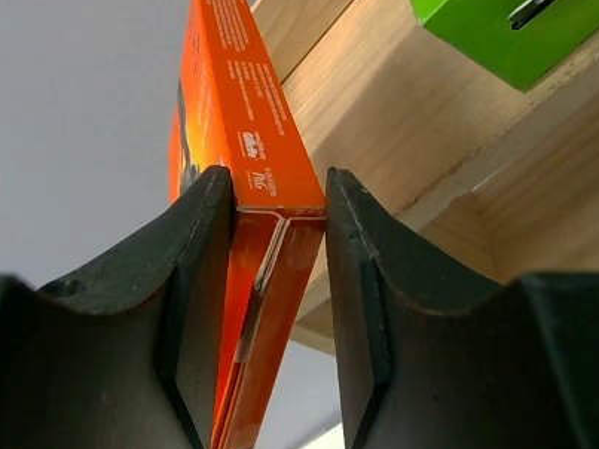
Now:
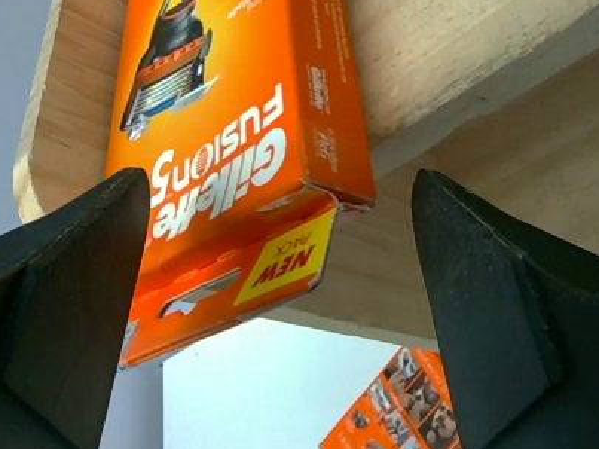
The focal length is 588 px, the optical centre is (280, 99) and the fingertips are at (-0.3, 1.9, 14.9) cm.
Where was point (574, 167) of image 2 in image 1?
[598, 258]
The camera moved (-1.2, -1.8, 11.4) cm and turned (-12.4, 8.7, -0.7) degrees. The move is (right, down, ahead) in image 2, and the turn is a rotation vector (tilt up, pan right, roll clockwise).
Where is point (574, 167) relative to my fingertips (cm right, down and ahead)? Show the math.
In image 1: (598, 258)
Lens distortion: small
Without the rotation = (598, 258) rotated by (12.4, -8.7, 0.7) degrees = (481, 124)
Shift in x = 481 − 574 = -93 px
Pixels from centre = 481 − 280 = 201 px
Depth = (focal length × move right − pixels from centre × move ahead) / shift = (588 × (-1.2) − 201 × 11.4) / (-93) = (-705.6 − 2291.4) / (-93) = -2997 / (-93) = 32.2 cm
Right of the camera ≈ 16.2 cm
Down from the camera ≈ 3.8 cm
Offset = (right, down, depth) − fingertips = (16.2, 3.8, 32.2) − (-0.3, 1.9, 14.9) = (16.5, 1.9, 17.3) cm
Would the fingertips close on that exact spot? no
